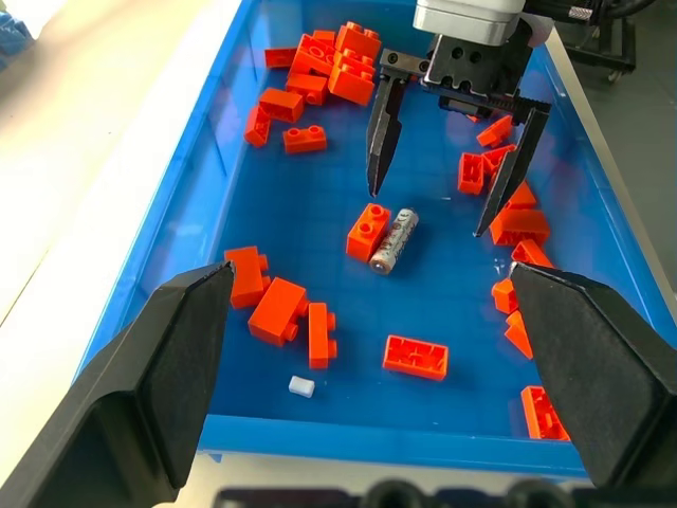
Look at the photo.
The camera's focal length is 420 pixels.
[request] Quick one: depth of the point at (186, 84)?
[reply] ~0.351 meters
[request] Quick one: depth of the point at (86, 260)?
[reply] ~0.250 meters
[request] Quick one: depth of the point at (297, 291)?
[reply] ~0.212 meters
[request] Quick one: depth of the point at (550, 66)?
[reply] ~0.281 meters
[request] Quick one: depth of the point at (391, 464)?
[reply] ~0.134 meters
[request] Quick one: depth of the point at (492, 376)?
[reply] ~0.204 meters
